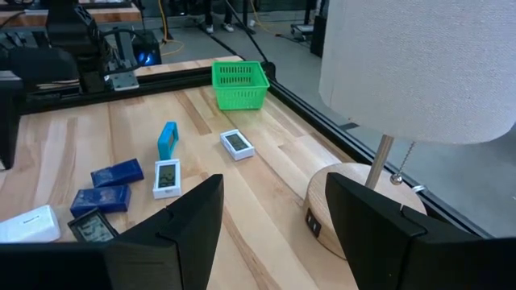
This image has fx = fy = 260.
The hand-frame displacement from the fingertips to the white block at column 30, row 224 is 25 centimeters to the left, 12 centimeters down and 13 centimeters forward.
